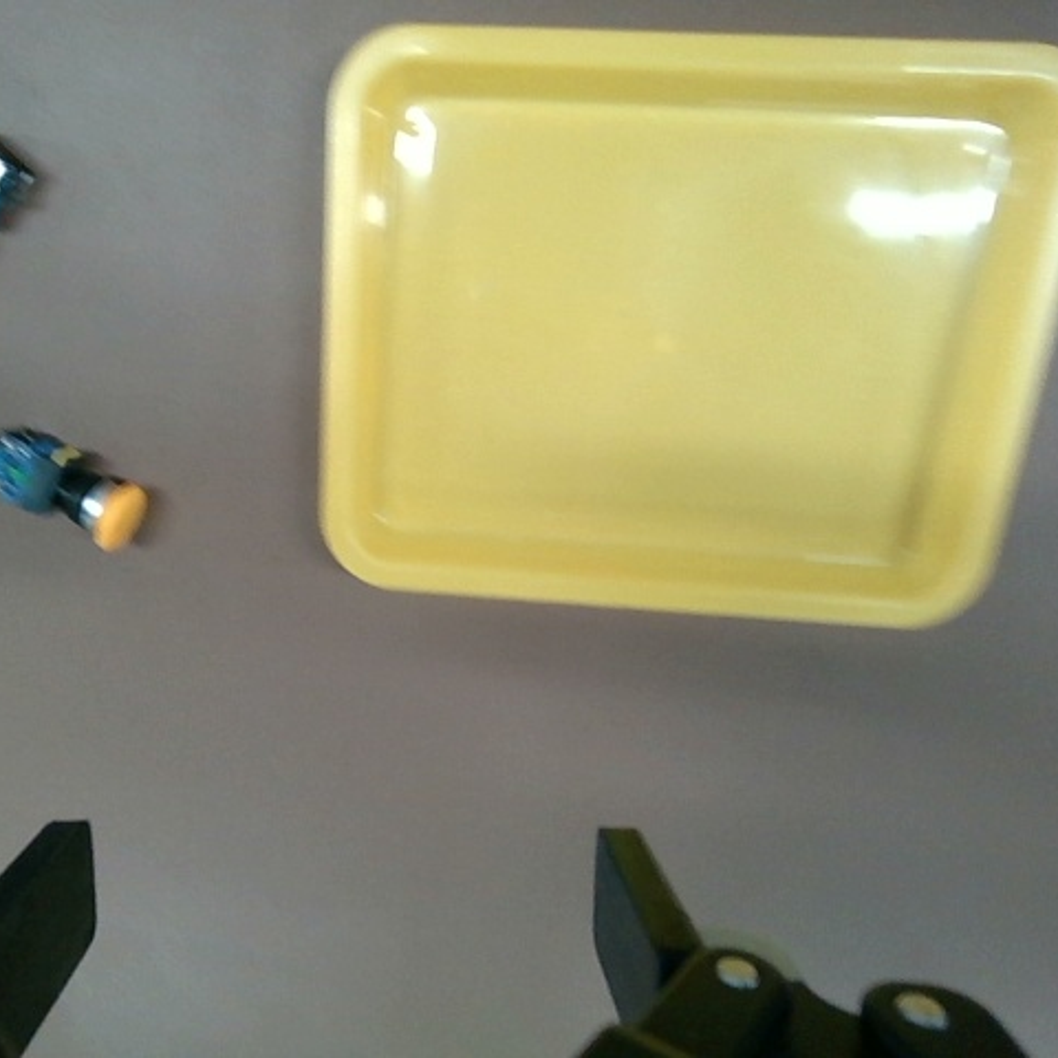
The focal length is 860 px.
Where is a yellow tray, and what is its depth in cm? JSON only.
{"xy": [695, 309], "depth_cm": 42.1}
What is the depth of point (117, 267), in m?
0.445
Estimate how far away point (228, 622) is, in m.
0.497
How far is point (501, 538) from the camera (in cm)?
46.6
